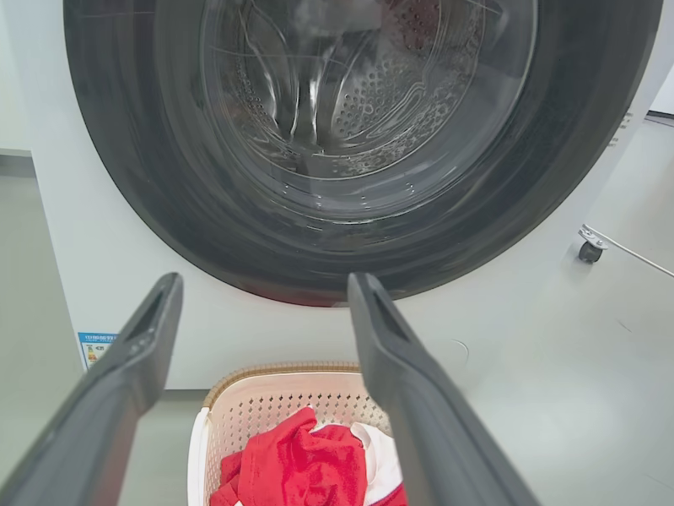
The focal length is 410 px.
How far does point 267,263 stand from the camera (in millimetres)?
428

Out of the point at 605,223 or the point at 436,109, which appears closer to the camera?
the point at 436,109

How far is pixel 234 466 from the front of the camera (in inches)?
17.68

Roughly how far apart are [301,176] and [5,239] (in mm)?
734

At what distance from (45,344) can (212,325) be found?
0.332m

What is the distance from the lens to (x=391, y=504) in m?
0.470

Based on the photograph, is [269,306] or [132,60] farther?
[269,306]

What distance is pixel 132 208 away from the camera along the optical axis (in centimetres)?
36.8

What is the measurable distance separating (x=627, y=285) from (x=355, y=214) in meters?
1.113

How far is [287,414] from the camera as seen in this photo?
508 mm

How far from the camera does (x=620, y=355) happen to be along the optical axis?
0.981 meters

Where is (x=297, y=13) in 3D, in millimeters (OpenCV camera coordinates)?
(-35, -208, 364)

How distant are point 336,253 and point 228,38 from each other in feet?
0.748

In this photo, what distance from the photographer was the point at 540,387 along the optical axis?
2.719 feet

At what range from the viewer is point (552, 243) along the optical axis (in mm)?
528

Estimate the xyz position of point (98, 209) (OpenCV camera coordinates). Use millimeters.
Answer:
(-236, -45, 377)

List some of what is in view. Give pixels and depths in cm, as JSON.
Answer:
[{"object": "basket", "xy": [263, 394], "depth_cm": 48.1}]

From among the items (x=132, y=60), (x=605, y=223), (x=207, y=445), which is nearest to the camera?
(x=132, y=60)
